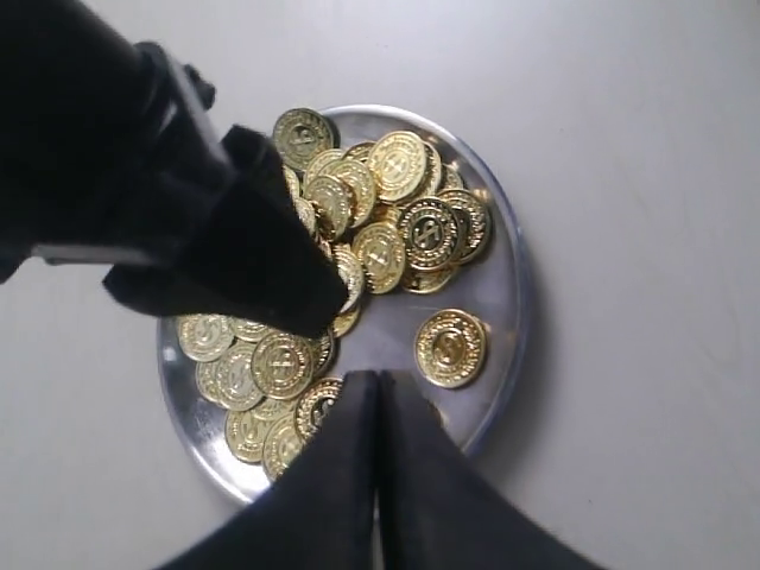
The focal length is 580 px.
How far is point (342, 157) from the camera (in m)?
0.302
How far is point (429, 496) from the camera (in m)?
0.073
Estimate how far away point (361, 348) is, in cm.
28.2
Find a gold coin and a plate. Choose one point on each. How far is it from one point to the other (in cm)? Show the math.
Gold coin: at (449, 343), depth ≈ 25.9 cm
Plate: at (492, 287), depth ≈ 25.7 cm
Gap in the image plane ≈ 3.1 cm
Depth gap = 25.9 - 25.7 = 0.2 cm
Total distance = √(gap in the image plane² + depth gap²) = √(3.1² + 0.2²) = 3.1 cm
